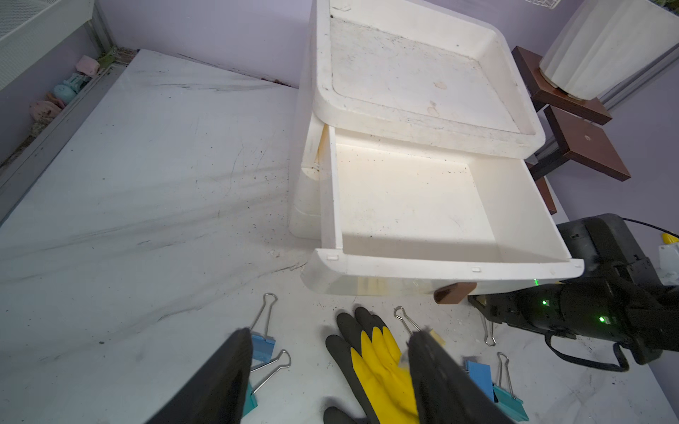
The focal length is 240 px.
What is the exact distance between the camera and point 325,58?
0.22 m

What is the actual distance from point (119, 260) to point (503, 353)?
613 mm

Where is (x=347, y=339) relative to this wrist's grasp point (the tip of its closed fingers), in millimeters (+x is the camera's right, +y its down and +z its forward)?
(18, 123, 242)

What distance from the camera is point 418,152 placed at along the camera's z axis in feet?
1.08

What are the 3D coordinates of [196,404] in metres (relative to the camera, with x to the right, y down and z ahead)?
(-0.036, 0.047, 0.061)

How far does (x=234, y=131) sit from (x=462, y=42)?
423 millimetres

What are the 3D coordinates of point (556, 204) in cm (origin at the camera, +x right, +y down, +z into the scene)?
(61.6, -1.0, 65.9)

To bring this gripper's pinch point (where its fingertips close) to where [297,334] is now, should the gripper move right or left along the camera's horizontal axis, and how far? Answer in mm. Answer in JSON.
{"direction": "left", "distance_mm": 53}

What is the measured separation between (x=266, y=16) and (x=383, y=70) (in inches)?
14.83

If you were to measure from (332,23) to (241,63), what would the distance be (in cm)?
36.8

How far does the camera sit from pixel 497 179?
1.018 feet

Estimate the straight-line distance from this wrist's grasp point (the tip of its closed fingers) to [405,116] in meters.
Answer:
0.20

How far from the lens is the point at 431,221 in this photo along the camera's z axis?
29.0 cm

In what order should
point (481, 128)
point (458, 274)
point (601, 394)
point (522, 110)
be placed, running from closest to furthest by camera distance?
point (458, 274)
point (481, 128)
point (522, 110)
point (601, 394)

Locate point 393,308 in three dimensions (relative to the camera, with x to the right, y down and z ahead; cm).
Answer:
(9.7, 15.5, 39.4)

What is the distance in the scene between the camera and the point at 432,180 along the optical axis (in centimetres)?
32.1

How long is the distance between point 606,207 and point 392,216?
68.9 cm

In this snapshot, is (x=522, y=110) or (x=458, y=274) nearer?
(x=458, y=274)

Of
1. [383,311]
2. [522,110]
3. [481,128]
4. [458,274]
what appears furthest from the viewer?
[383,311]

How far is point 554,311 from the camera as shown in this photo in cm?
29.4

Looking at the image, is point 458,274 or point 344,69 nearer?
point 458,274

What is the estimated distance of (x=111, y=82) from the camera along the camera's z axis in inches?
18.68

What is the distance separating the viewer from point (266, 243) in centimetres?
39.2

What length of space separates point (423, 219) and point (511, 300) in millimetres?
196

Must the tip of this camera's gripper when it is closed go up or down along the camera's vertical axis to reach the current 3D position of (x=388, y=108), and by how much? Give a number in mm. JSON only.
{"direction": "up", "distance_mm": 138}

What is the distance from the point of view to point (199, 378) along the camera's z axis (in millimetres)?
70
